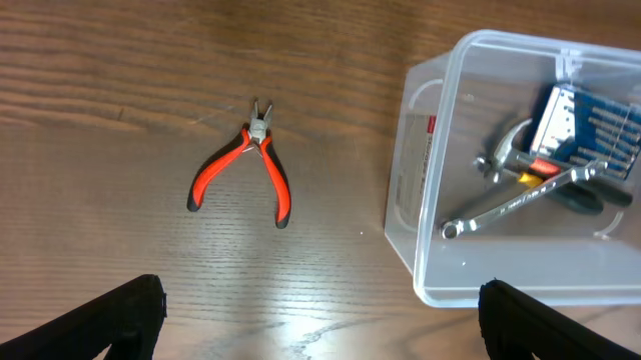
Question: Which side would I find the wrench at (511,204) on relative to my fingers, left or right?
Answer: right

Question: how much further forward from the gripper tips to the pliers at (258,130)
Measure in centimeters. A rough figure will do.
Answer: roughly 19 cm

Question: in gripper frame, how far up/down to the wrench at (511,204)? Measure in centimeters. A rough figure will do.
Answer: 9 cm down

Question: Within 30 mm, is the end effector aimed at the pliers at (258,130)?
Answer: no

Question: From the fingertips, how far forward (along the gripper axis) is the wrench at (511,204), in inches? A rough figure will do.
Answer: roughly 8 in

